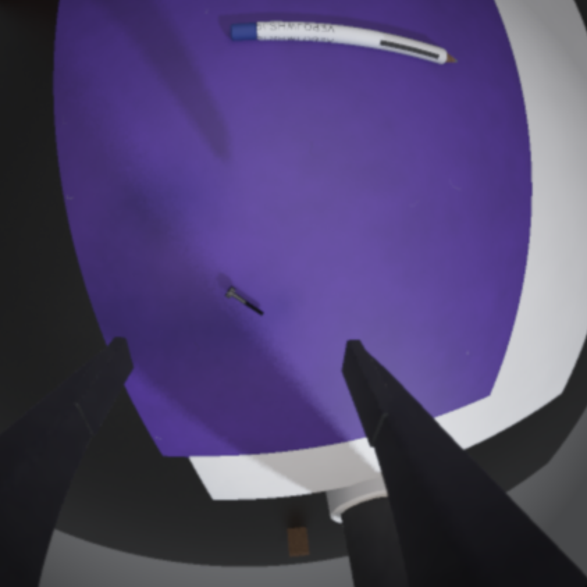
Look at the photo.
* **the spot at (543,255) depth estimate:** 18.2 centimetres.
* **viewer distance to the bolt near (242,301):** 15.4 centimetres.
* **nearer of the spot at (177,522) and the pen near (338,38):** The pen near (338,38).
* **estimated depth of the spot at (61,235):** 78.7 centimetres.
* **measured depth of the spot at (213,402):** 18.8 centimetres.
* **estimated 3D distance, the spot at (379,285) to the bolt near (242,301):** 8.3 centimetres.
* **the spot at (171,387) z distance from camera:** 17.9 centimetres.
* **the spot at (473,271) range from camera:** 17.4 centimetres.
